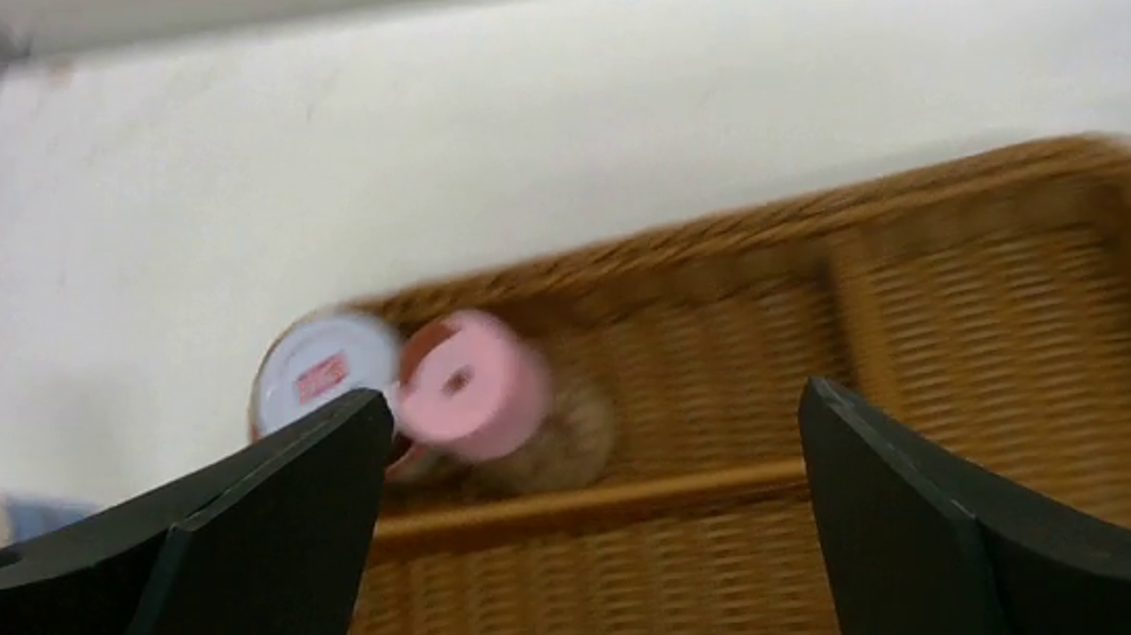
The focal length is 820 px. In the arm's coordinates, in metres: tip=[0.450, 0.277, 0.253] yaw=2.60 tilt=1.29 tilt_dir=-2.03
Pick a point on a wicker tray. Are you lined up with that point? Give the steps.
Wicker tray: at (627, 631)
Going straight down, the gripper lands at: (757, 538)
Offset right in the image ≈ -0.057 m
Offset up in the image ≈ -0.035 m
Image right, in the arm's axes = (cos(yaw), sin(yaw)) = (cos(2.60), sin(2.60)) = (-0.857, 0.516)
Image up, in the arm's axes = (-sin(yaw), cos(yaw)) = (-0.516, -0.857)
Move = offset right · image right + offset up · image up = -0.057 · (-0.857, 0.516) + (-0.035) · (-0.516, -0.857) = (0.067, 0.001) m
Target = tip + move = (0.450, 0.277) + (0.067, 0.001) = (0.517, 0.278) m
Distance to move = √(0.067² + 0.001²) = 0.067 m
Lined up (within 0.02 m)? 0.067 ≥ 0.02, so no
